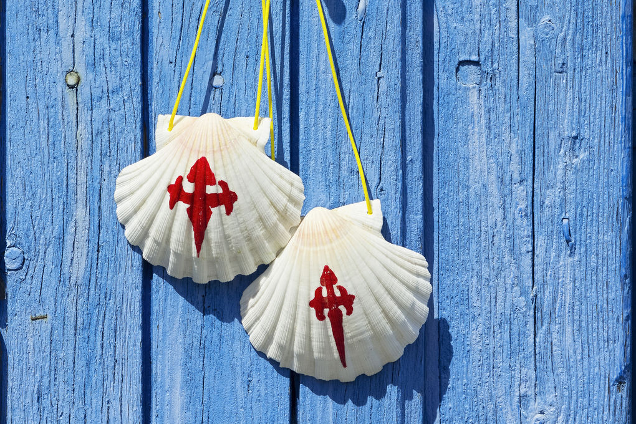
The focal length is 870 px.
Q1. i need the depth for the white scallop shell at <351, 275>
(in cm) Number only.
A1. 50.2

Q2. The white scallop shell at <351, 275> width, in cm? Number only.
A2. 11.0

